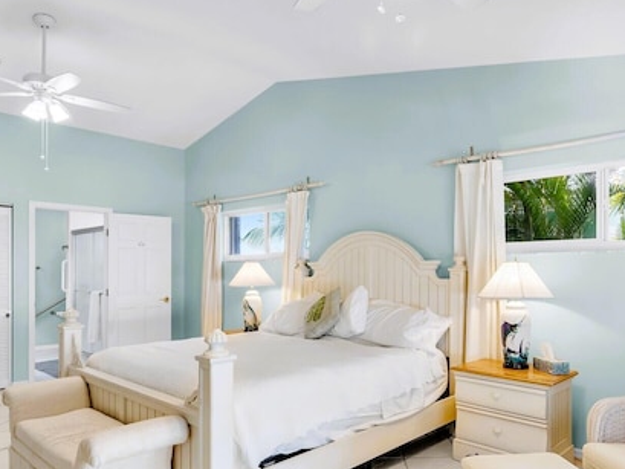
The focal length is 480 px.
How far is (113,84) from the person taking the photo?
507cm

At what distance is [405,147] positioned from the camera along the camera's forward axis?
414 cm

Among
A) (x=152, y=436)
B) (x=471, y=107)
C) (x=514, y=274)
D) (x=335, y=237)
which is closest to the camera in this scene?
(x=152, y=436)

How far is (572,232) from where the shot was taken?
322 cm

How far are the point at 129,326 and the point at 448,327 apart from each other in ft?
13.5

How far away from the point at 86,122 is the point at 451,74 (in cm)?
412

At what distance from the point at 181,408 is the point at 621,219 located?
2.88 metres

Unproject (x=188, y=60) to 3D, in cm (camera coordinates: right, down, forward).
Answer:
(-109, -157, 472)

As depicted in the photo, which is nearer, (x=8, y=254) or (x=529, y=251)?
(x=529, y=251)

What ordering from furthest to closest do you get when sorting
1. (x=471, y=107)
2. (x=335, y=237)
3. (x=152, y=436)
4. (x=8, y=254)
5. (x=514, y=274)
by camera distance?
(x=8, y=254)
(x=335, y=237)
(x=471, y=107)
(x=514, y=274)
(x=152, y=436)

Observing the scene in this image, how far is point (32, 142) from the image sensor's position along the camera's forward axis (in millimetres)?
5706

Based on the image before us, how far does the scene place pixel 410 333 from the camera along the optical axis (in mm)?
3366

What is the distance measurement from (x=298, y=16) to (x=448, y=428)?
3.20 meters

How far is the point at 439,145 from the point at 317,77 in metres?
1.49

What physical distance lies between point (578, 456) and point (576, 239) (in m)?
1.48

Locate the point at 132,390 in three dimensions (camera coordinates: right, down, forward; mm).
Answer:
(-945, 837, 2674)

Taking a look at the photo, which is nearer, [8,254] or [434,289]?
[434,289]

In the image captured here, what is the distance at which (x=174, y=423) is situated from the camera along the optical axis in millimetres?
2243

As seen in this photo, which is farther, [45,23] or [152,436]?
[45,23]

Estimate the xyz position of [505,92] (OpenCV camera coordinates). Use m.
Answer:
(1.44, -1.05, 3.53)

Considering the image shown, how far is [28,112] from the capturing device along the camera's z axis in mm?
4002

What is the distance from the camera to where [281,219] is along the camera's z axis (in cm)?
547

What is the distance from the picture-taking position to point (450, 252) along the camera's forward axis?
3777 millimetres
